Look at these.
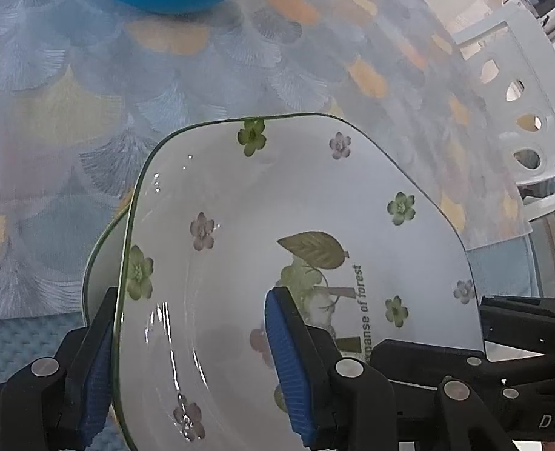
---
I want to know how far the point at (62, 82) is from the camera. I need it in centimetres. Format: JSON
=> {"estimate_cm": 15.7}
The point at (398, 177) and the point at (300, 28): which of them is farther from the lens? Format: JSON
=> {"estimate": "point at (300, 28)"}
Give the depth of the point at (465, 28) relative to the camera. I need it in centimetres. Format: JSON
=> {"estimate_cm": 57.1}
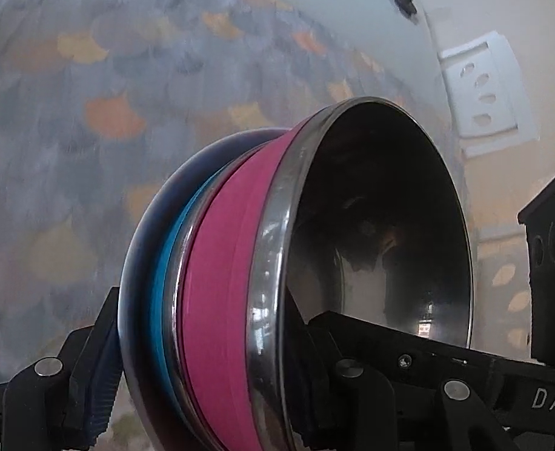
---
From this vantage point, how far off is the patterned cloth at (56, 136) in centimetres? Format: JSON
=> {"estimate_cm": 25.0}
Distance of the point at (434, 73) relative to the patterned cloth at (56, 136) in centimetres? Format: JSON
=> {"estimate_cm": 73.8}
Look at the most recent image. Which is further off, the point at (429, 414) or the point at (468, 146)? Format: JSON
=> {"estimate": "point at (468, 146)"}
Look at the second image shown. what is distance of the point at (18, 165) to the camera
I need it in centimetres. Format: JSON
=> {"estimate_cm": 22.7}
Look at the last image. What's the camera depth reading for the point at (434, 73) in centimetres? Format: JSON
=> {"estimate_cm": 70.8}
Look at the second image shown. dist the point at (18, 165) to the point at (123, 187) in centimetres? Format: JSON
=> {"estimate_cm": 8.6}
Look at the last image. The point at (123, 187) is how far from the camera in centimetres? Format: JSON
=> {"estimate_cm": 27.2}
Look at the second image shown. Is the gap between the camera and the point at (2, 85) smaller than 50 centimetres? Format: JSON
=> {"estimate": true}
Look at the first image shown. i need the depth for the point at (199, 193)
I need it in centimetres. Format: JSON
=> {"estimate_cm": 12.6}
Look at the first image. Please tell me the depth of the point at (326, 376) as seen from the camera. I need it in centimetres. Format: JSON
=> {"estimate_cm": 7.7}
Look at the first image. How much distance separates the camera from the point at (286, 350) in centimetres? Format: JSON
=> {"estimate_cm": 9.0}
